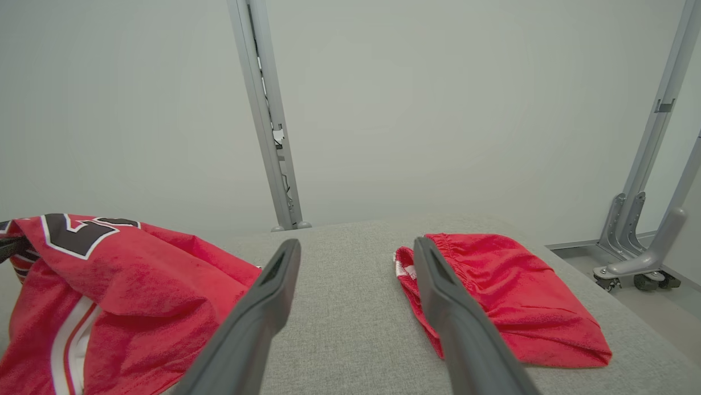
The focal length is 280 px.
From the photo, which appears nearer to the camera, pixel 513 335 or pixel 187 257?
pixel 513 335

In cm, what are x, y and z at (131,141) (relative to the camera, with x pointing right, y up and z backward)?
(-49.4, 12.7, -62.8)

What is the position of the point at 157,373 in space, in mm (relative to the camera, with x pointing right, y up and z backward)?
(-148, -135, -211)

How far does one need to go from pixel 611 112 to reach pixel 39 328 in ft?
3.51

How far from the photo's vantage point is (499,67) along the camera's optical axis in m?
0.64

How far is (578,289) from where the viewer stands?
0.30 meters

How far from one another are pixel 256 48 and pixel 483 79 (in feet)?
1.67

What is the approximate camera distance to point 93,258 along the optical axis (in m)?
0.21

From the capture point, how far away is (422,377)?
0.21m

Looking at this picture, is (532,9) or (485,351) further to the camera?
(532,9)

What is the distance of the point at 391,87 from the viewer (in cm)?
63.9

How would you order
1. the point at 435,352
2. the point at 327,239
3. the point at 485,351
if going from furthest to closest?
the point at 327,239 → the point at 435,352 → the point at 485,351

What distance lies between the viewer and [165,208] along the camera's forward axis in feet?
2.28

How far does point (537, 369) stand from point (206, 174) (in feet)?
2.29

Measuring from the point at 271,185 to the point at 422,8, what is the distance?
51.7 centimetres

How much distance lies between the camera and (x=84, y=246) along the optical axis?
0.720 feet

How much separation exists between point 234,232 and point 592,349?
72.0 centimetres

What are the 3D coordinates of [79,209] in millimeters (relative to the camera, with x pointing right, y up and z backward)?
(-666, -30, -674)

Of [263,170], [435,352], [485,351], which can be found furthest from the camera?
[263,170]

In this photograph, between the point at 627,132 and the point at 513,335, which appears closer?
the point at 513,335

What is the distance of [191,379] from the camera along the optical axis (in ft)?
0.18

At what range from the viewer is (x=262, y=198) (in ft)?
2.33

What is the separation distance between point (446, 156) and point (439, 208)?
145mm
